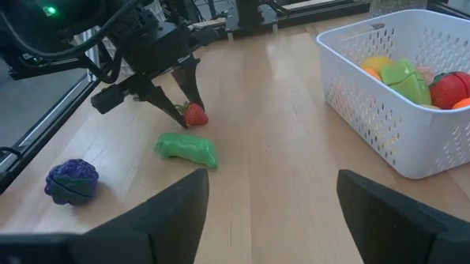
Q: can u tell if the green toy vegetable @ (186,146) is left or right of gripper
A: Pretty sure it's left.
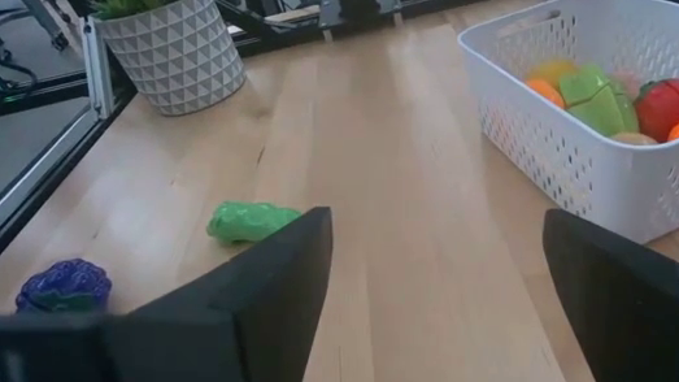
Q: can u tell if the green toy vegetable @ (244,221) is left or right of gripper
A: Pretty sure it's left.
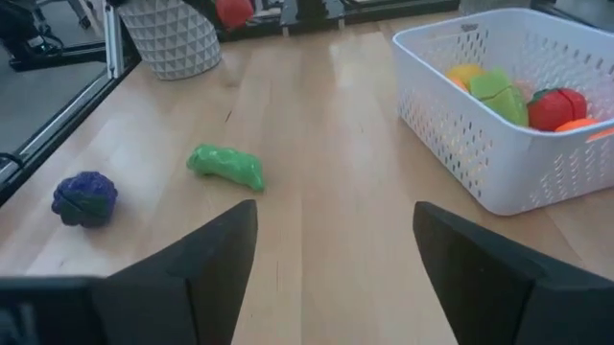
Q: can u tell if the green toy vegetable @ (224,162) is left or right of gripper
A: Pretty sure it's left.
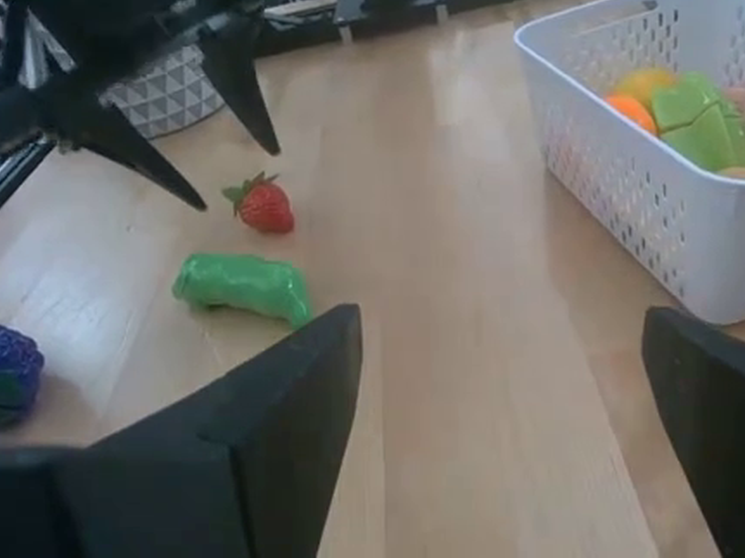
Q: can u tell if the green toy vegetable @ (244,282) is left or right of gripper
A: Pretty sure it's left.
